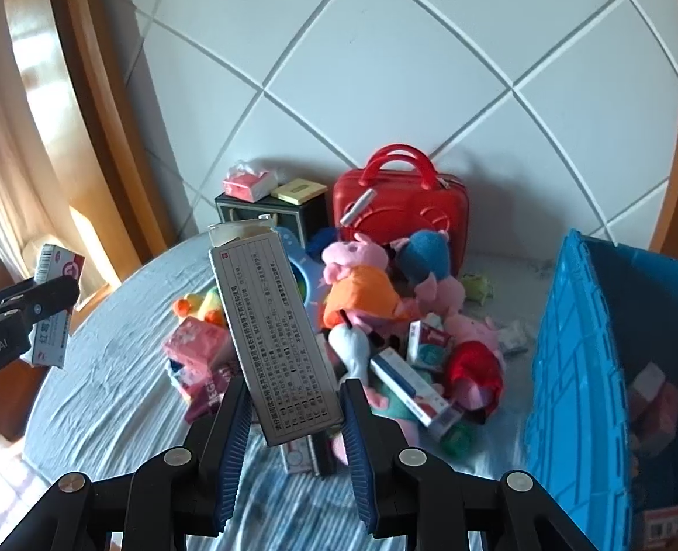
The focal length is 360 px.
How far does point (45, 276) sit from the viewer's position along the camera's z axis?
0.16 m

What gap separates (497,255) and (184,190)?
0.98m

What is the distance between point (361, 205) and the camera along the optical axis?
0.70 m

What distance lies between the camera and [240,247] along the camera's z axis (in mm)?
127

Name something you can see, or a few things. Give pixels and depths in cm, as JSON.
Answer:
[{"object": "blue crate", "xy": [574, 363], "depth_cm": 32.7}, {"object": "tilted printed box", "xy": [277, 328], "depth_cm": 12.0}]

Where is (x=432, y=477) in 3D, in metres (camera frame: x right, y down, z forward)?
(0.022, 0.044, 0.070)

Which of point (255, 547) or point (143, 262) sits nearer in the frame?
point (255, 547)

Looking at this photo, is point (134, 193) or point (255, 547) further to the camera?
point (134, 193)

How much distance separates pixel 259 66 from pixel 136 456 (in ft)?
3.03

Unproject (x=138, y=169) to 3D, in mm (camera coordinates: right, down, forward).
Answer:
(-612, -343, 966)

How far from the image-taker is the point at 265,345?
0.390ft

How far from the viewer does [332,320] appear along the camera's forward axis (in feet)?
1.95

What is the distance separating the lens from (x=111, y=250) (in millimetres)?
1172

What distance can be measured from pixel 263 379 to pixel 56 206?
1905mm

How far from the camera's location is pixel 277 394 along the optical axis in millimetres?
116

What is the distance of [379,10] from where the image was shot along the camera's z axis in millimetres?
637

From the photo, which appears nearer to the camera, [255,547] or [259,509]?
[255,547]

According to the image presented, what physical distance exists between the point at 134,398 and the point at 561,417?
2.472 ft
